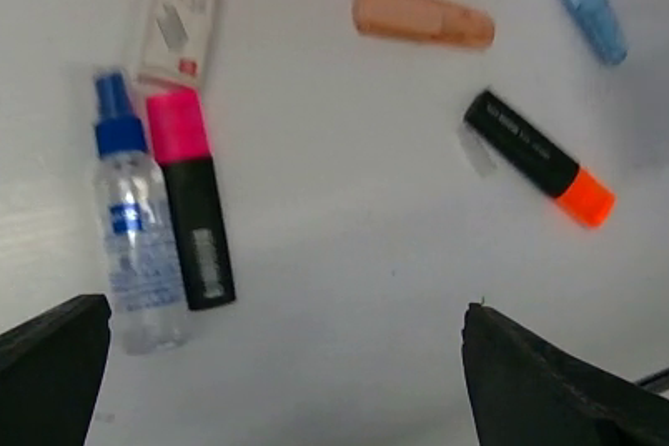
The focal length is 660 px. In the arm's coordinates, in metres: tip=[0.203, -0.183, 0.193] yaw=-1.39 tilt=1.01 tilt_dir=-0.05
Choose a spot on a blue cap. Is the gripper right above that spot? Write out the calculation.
Blue cap: pixel (120, 132)
Spot straight below the gripper: (179, 308)
Error right in the image: about -0.028 m
Error up in the image: about 0.078 m
Image right, in the arm's axes = (cos(yaw), sin(yaw)) = (cos(-1.39), sin(-1.39)) = (0.180, -0.984)
Image up, in the arm's axes = (-sin(yaw), cos(yaw)) = (0.984, 0.180)
Move = error right * image right + error up * image up = -0.028 * (0.180, -0.984) + 0.078 * (0.984, 0.180) = (0.072, 0.042) m
Goal = tip + move = (0.203, -0.183) + (0.072, 0.042) = (0.275, -0.141) m
Distance to move = sqrt(0.072^2 + 0.042^2) = 0.083 m
Lined up (within 0.02 m)? 0.083 >= 0.02, so no
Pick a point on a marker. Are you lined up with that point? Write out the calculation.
Marker: pixel (491, 118)
Spot straight below the gripper: (179, 308)
Error right in the image: about 0.171 m
Error up in the image: about 0.107 m
Image right, in the arm's axes = (cos(yaw), sin(yaw)) = (cos(-1.39), sin(-1.39)) = (0.180, -0.984)
Image up, in the arm's axes = (-sin(yaw), cos(yaw)) = (0.984, 0.180)
Move = error right * image right + error up * image up = 0.171 * (0.180, -0.984) + 0.107 * (0.984, 0.180) = (0.136, -0.149) m
Goal = tip + move = (0.203, -0.183) + (0.136, -0.149) = (0.339, -0.332) m
Distance to move = sqrt(0.136^2 + (-0.149)^2) = 0.202 m
Lined up (within 0.02 m)? 0.202 >= 0.02, so no
